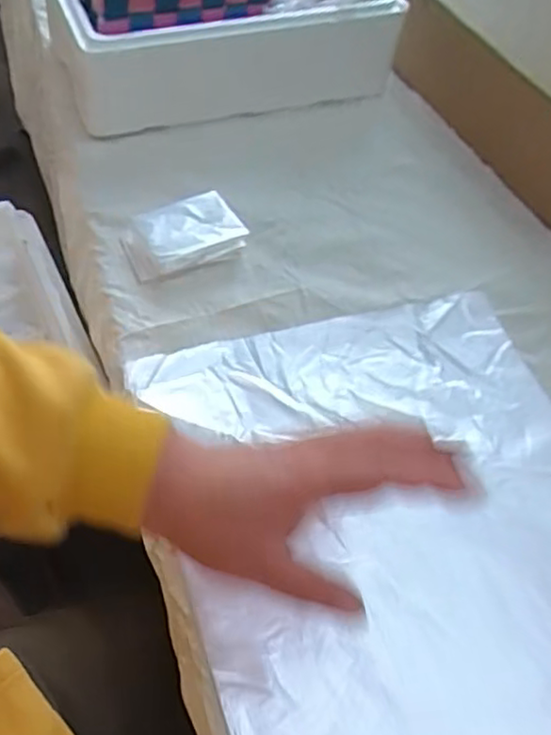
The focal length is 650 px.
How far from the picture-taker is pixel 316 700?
35.7cm

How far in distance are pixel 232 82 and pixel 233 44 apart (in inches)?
1.24

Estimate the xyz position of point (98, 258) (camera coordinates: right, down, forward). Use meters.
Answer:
(-0.162, -0.090, 0.576)

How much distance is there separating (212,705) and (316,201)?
450 millimetres

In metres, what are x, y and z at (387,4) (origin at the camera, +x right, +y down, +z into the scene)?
(0.087, -0.320, 0.703)

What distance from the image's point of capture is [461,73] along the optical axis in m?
0.700

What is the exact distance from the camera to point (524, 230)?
663mm

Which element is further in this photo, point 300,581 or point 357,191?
point 357,191

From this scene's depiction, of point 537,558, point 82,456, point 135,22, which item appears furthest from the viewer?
point 135,22

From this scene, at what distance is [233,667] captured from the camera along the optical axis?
35.8cm

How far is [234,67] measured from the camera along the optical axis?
68.8cm

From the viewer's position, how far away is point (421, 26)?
71.1cm

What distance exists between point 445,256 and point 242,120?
0.842ft

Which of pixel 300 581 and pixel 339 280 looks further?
pixel 339 280

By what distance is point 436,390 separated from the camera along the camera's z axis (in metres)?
0.522

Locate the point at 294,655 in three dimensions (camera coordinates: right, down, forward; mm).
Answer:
(9, 174, 370)

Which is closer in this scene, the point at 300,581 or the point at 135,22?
the point at 300,581

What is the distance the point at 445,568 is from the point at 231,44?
0.517m

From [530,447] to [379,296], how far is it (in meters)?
0.166

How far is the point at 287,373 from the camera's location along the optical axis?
1.686 ft

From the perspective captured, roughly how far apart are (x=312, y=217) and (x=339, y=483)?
0.349 metres

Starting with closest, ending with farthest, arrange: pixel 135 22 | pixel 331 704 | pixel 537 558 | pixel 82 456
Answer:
1. pixel 82 456
2. pixel 331 704
3. pixel 537 558
4. pixel 135 22

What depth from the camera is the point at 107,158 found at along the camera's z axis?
680mm
